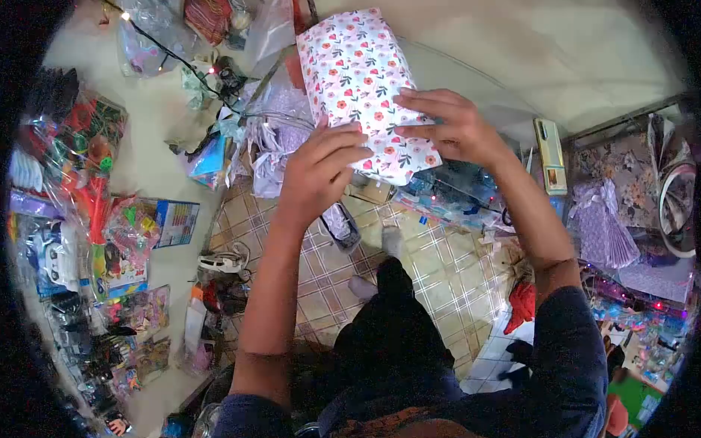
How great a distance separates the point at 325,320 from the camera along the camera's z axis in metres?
1.255

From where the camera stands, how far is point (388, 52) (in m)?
0.286

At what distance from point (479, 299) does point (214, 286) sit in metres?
1.645

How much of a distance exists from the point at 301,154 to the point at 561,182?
0.479 metres

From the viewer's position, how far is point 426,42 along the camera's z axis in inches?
14.57

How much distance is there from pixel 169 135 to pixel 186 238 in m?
0.606

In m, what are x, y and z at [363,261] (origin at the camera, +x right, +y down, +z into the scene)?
(0.071, 0.233, 1.259)

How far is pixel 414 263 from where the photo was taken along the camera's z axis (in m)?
1.256

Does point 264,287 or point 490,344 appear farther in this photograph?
point 490,344

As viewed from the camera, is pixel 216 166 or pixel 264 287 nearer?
pixel 264 287

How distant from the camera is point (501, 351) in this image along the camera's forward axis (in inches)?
48.23

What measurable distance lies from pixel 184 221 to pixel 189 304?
599 millimetres

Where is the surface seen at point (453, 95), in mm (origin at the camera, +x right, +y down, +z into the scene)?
(136, -165, 252)

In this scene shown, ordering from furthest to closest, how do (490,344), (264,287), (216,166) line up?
(490,344) → (216,166) → (264,287)

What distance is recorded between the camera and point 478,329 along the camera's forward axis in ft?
4.058

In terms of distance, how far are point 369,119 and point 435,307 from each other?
4.089ft

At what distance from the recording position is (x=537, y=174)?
330 millimetres

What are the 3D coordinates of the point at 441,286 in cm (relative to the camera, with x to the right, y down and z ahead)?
(53.4, 40.1, 123.5)

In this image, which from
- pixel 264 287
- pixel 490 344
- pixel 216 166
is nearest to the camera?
pixel 264 287

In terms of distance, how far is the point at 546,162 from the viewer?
0.310 metres

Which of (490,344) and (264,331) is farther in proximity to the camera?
(490,344)

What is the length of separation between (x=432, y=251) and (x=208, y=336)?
151.2cm

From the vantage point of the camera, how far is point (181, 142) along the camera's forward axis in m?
0.692
